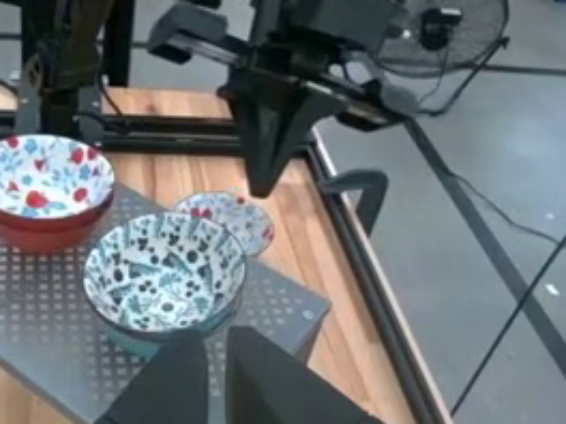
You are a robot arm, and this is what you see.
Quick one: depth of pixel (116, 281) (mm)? Close to 479 mm.
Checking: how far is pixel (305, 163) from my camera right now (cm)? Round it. Somewhere near 104 cm.
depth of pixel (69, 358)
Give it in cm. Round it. 50 cm, roughly.
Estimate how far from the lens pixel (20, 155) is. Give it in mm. The camera is 570 mm from pixel (20, 155).
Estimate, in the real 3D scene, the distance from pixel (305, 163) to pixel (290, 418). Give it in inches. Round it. About 38 in, straight-line.
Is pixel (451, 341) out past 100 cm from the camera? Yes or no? yes
